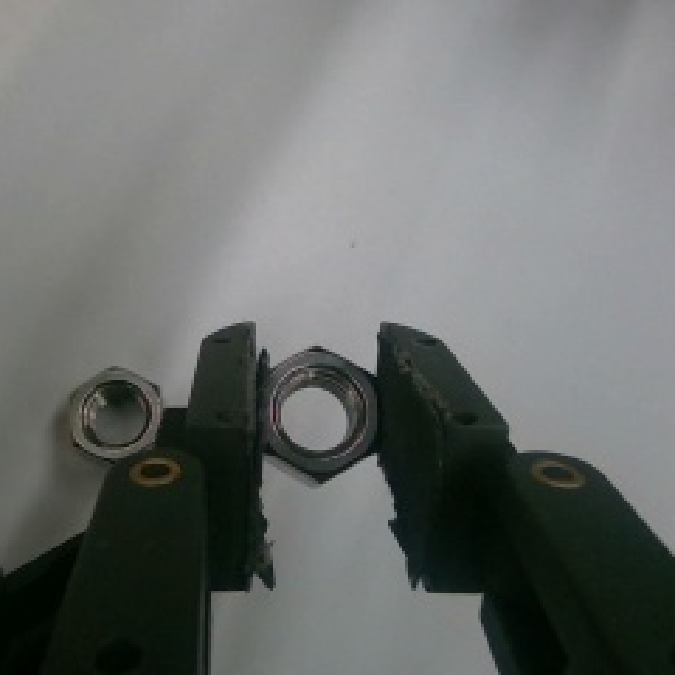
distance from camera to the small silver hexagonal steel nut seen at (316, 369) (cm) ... 9.3
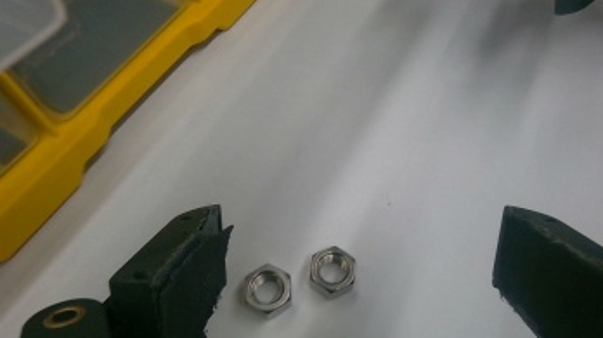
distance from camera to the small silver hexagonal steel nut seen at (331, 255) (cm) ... 17.8
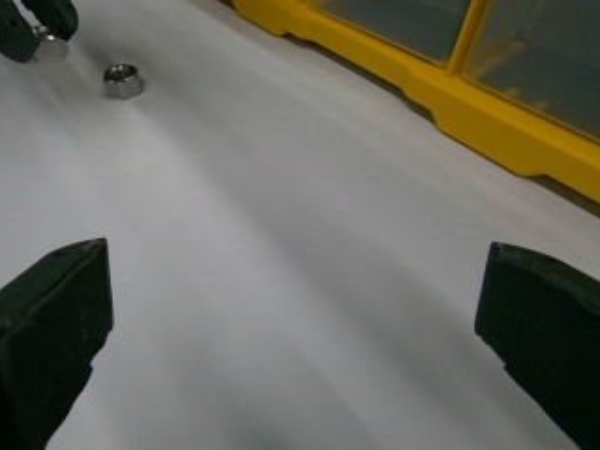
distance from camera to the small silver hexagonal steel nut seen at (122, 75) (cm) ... 25.2
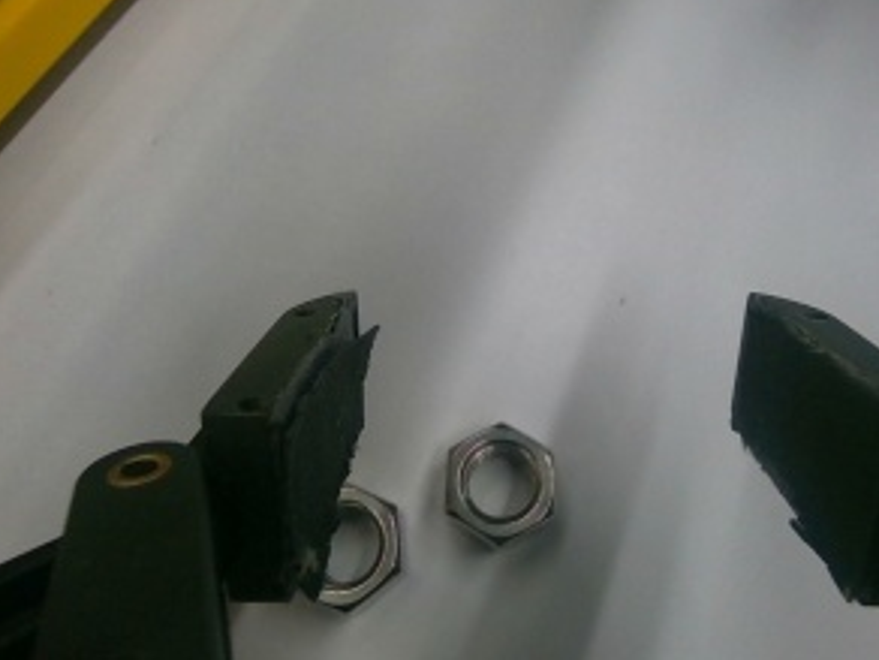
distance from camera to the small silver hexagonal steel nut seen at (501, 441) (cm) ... 12.6
